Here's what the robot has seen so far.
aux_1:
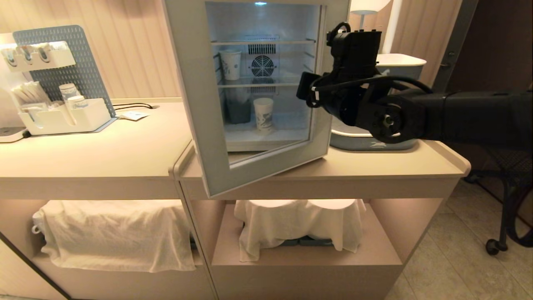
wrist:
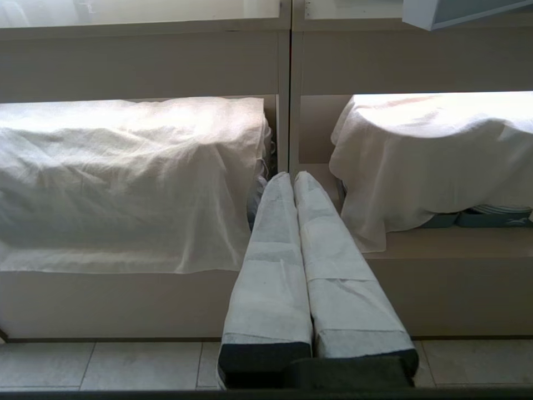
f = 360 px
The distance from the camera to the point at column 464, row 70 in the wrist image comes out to 511 mm.
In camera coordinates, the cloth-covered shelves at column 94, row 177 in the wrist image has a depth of 791 mm.
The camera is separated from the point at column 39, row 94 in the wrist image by 539 mm.
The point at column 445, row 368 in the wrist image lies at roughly 1046 mm from the camera.
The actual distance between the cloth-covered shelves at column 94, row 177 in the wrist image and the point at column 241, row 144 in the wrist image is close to 333 mm.
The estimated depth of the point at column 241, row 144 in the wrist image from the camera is 781 mm.
